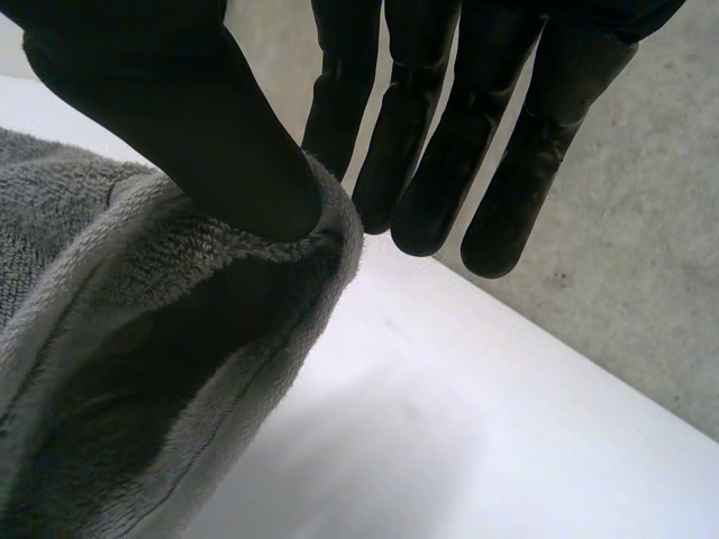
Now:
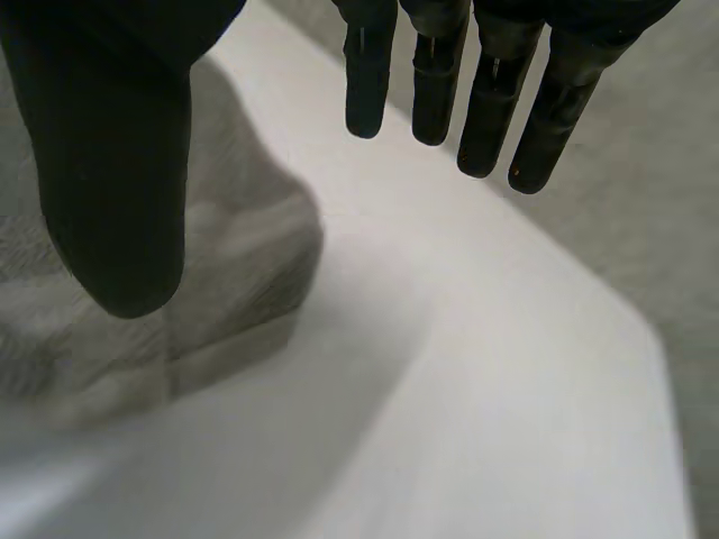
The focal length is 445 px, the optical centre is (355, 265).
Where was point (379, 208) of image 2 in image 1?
[557, 467]
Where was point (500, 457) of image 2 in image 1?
out of view
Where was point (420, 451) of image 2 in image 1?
out of view
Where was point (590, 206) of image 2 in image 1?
out of view
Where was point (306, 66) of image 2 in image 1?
[433, 301]
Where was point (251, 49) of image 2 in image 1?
[388, 293]
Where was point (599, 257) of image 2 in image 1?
out of view
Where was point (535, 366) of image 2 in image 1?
out of view
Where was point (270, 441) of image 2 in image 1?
out of view
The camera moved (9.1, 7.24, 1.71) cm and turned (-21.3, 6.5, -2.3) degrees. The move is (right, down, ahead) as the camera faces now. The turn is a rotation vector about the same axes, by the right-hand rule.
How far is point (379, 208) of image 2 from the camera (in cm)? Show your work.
Same point in image 1: (557, 467)
Lens distortion: small
With the camera's turn undone = (557, 467) rotated by (21.3, -6.5, 2.3) degrees = (480, 291)
Disparity in x = 480 - 379 = 101 px
Pixels from centre = 480 - 355 = 125 px
Depth = (focal length × move right - pixels from centre × move ahead) / disparity = (445 × 9.1 - 125 × 1.71) / 101 = (4049.5 - 213.75) / 101 = 3835.75 / 101 = 38.0 cm
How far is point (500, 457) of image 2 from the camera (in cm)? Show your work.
Same point in image 1: out of view, so can't triangulate
Estimated depth ≈ 26.1 cm
